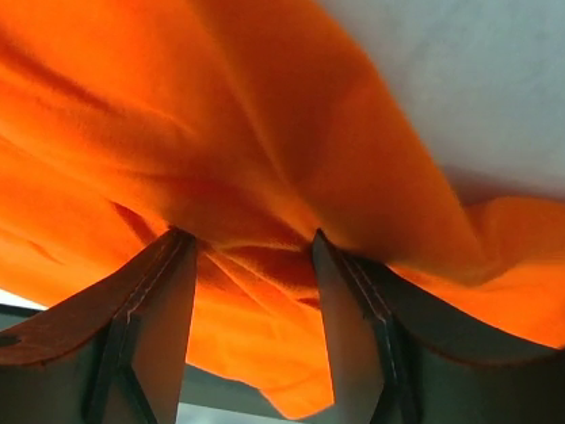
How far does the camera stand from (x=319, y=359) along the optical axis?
0.624ft

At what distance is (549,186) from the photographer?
0.386 ft

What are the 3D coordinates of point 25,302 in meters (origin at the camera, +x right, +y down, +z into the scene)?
(-0.124, 0.044, 0.255)

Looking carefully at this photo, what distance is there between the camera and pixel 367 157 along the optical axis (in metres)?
0.111

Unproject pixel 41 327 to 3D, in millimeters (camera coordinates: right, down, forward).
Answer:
(-36, 17, 79)

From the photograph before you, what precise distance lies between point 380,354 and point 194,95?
0.196 ft

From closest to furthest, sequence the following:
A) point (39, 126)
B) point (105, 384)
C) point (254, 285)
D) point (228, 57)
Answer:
1. point (105, 384)
2. point (228, 57)
3. point (39, 126)
4. point (254, 285)

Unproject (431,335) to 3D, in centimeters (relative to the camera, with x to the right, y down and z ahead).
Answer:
(2.1, 1.7, 7.8)

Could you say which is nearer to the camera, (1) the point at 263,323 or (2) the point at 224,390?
(1) the point at 263,323

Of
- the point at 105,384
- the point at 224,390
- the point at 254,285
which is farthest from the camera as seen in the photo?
the point at 224,390

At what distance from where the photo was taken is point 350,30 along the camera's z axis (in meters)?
0.091

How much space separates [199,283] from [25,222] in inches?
2.13

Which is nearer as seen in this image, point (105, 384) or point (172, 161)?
point (105, 384)

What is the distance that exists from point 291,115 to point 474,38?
0.036 m

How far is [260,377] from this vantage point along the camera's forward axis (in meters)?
0.210

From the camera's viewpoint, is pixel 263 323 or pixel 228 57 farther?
pixel 263 323

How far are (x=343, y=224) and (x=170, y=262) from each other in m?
0.041

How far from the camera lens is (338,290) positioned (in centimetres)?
12.0

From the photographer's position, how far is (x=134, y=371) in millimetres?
84

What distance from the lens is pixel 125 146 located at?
0.383 ft

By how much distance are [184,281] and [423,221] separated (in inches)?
2.39

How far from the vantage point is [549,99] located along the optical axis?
9.7cm

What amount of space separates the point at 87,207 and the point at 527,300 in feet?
0.400
